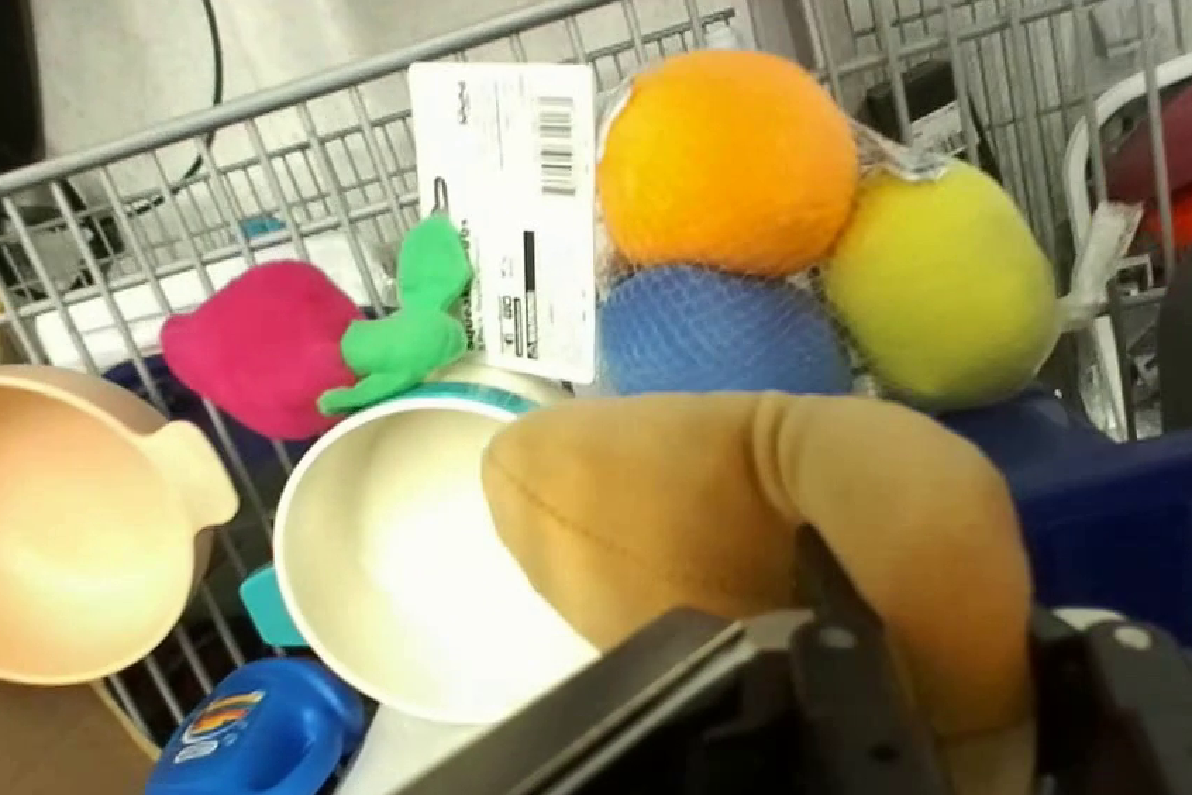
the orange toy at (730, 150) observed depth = 30.6 cm
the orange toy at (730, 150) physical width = 7.9 cm
